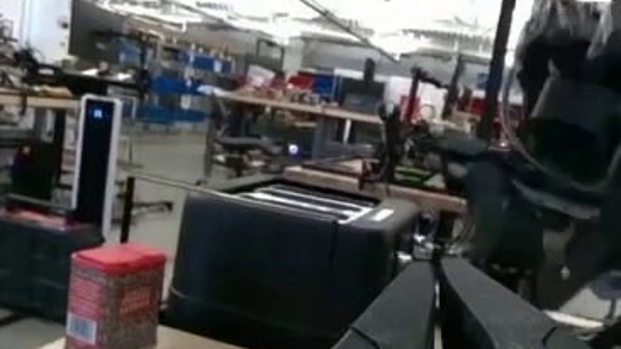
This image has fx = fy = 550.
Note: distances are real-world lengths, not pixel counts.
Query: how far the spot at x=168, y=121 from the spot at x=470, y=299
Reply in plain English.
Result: The vector from the spot at x=168, y=121 to the spot at x=470, y=299 has a length of 5.19m.
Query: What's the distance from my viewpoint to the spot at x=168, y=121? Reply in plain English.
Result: The spot at x=168, y=121 has a depth from the camera of 5.10m.
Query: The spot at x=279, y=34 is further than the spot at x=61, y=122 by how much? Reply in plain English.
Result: The offset in depth of the spot at x=279, y=34 relative to the spot at x=61, y=122 is 1.29m.
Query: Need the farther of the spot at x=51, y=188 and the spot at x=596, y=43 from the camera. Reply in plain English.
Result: For the spot at x=51, y=188 versus the spot at x=596, y=43, the deeper object is the spot at x=51, y=188.
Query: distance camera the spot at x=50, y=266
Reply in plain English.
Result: Along the camera's viewing axis, the spot at x=50, y=266 is 2.68m out.
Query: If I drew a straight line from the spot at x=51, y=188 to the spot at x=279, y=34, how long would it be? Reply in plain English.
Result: Taking depth into account, the spot at x=51, y=188 and the spot at x=279, y=34 are 2.43m apart.
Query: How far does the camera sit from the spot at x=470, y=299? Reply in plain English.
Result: From the lens, the spot at x=470, y=299 is about 0.08m away.
